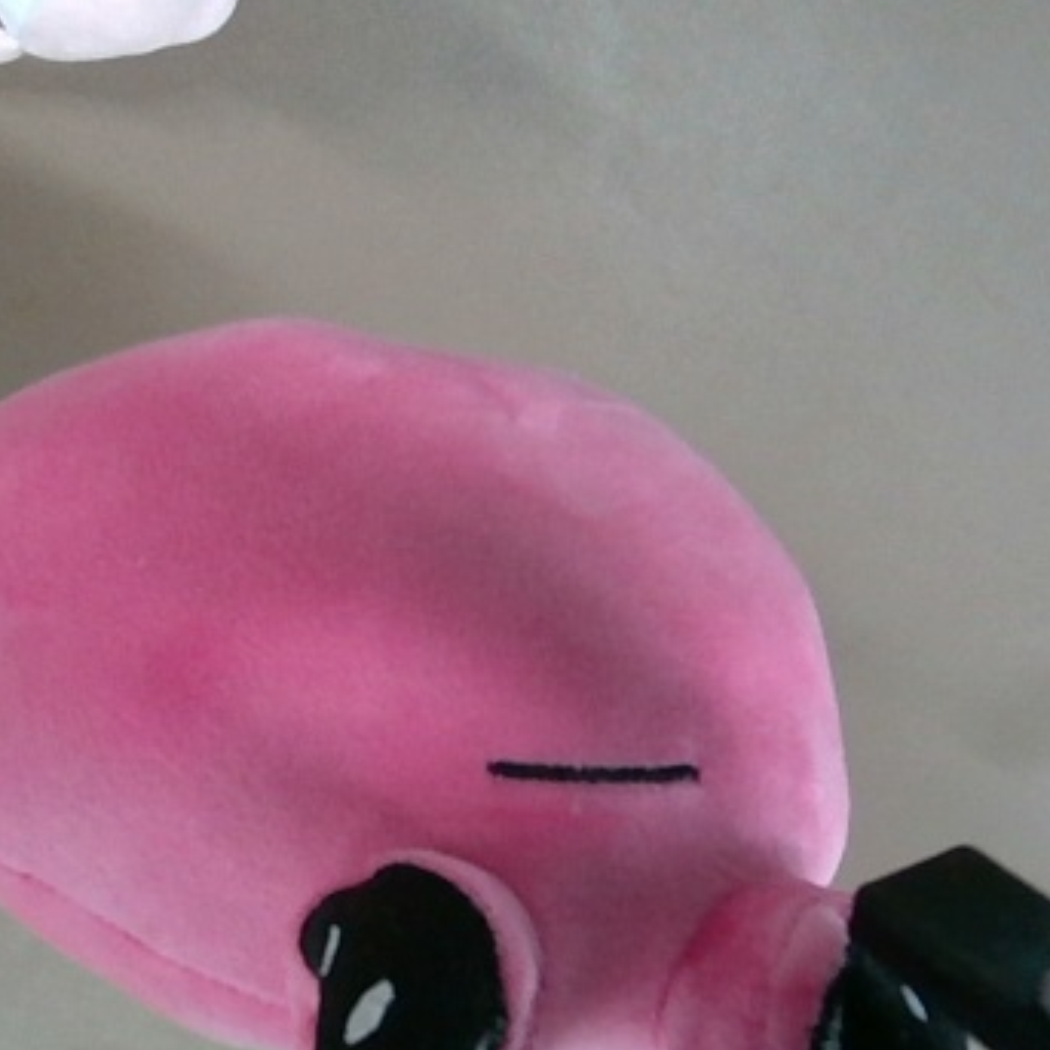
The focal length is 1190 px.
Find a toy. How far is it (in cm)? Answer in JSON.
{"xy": [350, 684], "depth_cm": 16.9}
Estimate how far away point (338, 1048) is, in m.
0.13
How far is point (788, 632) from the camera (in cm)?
18.8
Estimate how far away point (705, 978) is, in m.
0.17
